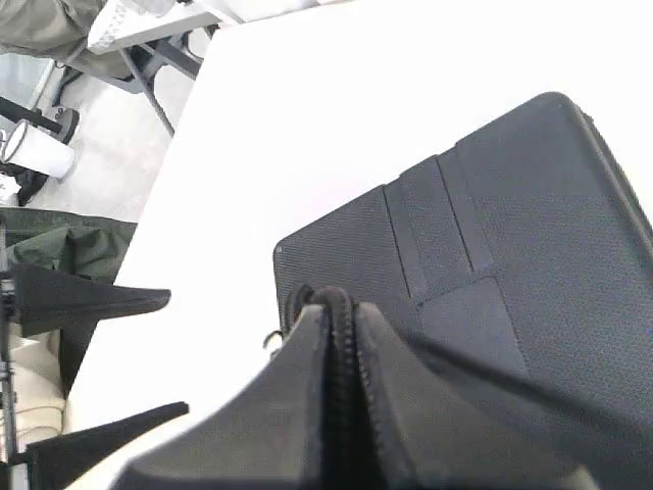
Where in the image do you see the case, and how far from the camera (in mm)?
(510, 226), 253 mm

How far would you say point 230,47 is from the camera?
0.664 metres

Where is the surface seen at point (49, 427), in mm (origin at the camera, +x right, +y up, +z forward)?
(-316, -233, 582)

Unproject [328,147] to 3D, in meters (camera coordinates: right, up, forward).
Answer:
(0.003, 0.072, 0.473)

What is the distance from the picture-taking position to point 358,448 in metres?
0.090

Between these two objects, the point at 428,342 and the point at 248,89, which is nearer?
the point at 428,342

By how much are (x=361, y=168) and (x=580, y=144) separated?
0.689 feet

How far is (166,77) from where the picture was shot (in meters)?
2.684

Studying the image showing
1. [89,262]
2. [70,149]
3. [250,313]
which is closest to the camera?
[250,313]

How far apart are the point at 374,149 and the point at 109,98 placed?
3.484 meters

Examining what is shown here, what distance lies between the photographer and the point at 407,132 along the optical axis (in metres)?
0.414

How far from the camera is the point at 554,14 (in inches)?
14.27

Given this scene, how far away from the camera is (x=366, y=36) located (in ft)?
1.612

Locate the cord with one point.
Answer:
(339, 298)

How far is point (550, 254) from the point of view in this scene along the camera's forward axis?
0.775ft

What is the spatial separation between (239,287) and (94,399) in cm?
24.0

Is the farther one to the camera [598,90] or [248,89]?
[248,89]

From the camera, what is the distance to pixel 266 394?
0.250 feet

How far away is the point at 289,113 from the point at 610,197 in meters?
0.362
